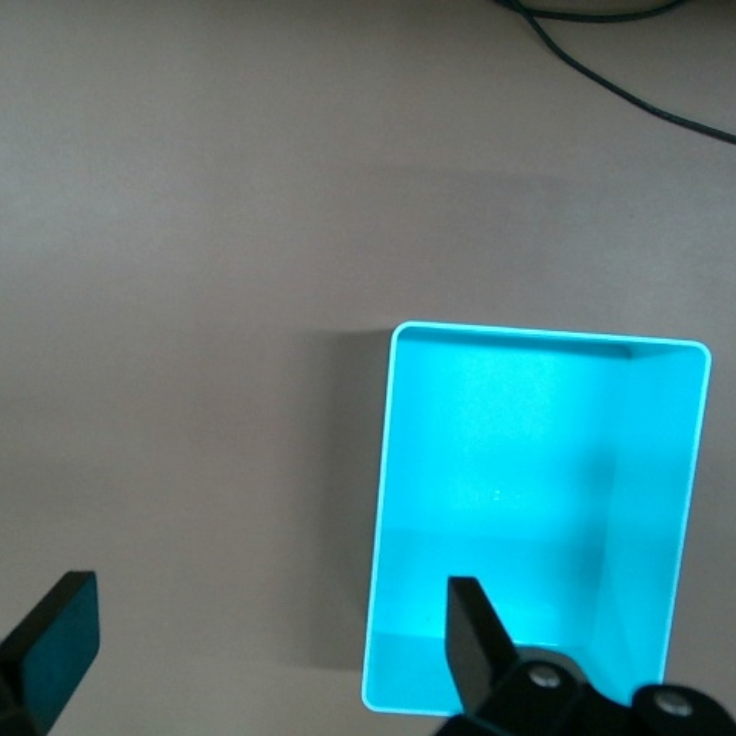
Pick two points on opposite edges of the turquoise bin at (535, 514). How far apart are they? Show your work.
Actual size: about 24.9 cm
Opposite edges: (377, 513), (686, 539)
Size in the image = sqrt((686 - 377)^2 + (539 - 513)^2) = 310 px
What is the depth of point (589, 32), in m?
0.49
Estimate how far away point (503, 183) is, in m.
0.50
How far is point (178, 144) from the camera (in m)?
0.50
